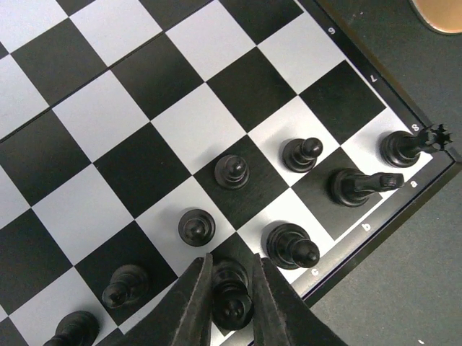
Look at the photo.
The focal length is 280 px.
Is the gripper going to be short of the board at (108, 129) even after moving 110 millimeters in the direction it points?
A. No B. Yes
A
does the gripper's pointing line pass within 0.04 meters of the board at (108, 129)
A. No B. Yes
A
